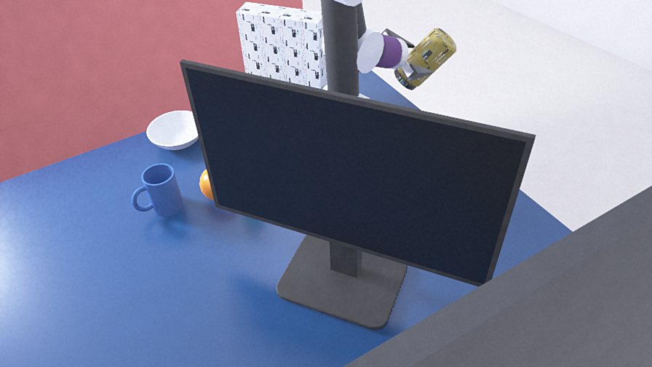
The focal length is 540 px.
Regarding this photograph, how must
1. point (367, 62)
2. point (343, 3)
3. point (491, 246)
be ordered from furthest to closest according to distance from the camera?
point (367, 62), point (343, 3), point (491, 246)

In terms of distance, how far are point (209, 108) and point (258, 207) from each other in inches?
8.55

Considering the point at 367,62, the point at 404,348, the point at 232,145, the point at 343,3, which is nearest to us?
the point at 404,348

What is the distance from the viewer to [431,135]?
0.727m

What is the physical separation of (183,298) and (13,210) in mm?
489

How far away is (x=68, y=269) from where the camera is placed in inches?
42.60

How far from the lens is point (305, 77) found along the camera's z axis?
1.326 metres

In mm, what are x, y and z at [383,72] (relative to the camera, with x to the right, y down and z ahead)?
(306, -594, 2898)

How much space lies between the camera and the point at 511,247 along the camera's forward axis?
1.088 m

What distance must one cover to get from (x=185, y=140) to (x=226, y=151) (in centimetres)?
47.6

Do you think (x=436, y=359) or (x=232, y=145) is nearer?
(x=436, y=359)

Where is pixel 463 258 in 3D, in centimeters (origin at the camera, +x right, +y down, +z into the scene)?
(22.0, 11.9, 86.2)

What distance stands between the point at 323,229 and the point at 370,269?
152mm

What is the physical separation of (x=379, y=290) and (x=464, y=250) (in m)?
0.220

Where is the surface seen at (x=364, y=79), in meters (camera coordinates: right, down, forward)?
(0.108, -0.294, 1.534)

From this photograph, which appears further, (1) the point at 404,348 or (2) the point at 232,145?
(2) the point at 232,145

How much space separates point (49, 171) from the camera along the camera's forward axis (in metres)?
1.294

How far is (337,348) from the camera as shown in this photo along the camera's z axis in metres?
0.940

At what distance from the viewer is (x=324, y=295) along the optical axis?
3.306 ft

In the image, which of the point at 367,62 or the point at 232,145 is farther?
the point at 367,62

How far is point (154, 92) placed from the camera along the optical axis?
1.727 m

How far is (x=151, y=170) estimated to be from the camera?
3.800 feet

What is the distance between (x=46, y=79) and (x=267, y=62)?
2.204 ft
